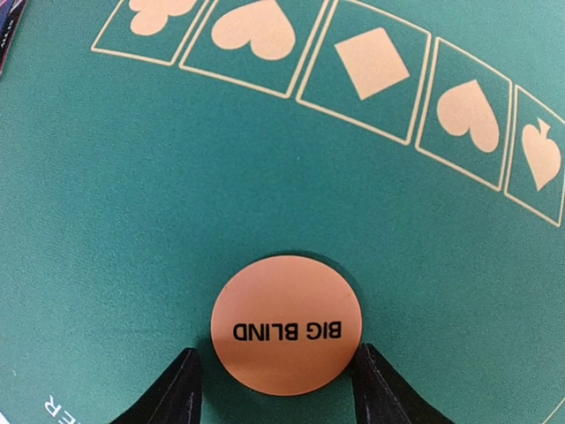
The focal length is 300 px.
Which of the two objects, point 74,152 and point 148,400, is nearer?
point 148,400

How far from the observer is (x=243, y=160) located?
0.098 metres

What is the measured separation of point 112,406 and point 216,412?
0.044m

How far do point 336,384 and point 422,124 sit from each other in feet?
0.324

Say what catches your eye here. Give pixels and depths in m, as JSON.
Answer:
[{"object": "green mat", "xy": [133, 222], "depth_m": 0.097}, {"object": "orange marker disc", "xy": [284, 324], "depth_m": 0.090}]

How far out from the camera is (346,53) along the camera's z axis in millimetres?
101

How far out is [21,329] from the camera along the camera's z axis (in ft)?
0.305

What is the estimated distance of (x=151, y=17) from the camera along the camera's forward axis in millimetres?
101

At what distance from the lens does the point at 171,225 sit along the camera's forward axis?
97mm

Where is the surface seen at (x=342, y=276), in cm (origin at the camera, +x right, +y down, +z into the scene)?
(2.2, 2.2, 9.6)

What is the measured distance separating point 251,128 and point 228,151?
0.43 inches

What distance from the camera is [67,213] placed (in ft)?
0.316

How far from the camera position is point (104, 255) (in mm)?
96

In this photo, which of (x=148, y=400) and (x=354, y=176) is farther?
(x=354, y=176)

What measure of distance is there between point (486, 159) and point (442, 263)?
46 mm

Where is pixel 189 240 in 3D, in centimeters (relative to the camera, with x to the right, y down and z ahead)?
(-2.8, 1.0, 9.7)

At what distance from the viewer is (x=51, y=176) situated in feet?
0.319
